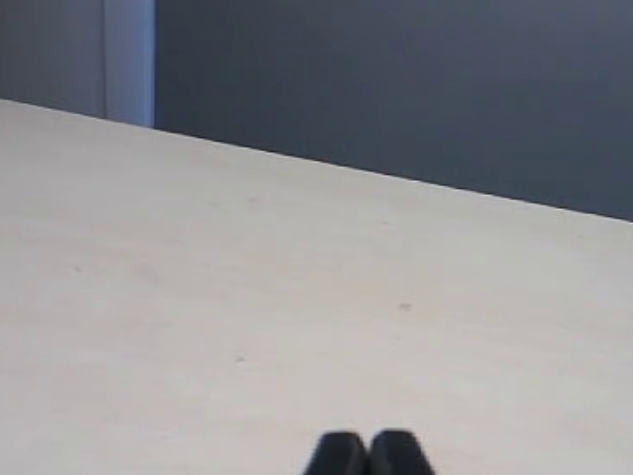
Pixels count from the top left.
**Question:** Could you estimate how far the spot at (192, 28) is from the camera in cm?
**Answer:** approx. 98.6 centimetres

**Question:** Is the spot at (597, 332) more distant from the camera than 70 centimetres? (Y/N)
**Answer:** N

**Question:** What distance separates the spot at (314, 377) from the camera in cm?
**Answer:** approx. 46.5 centimetres

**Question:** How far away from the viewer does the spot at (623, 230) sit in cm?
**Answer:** approx. 67.4 centimetres

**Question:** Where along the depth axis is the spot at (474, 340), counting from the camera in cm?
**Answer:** approx. 51.5 centimetres

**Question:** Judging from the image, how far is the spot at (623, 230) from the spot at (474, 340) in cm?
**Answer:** approx. 22.7 centimetres

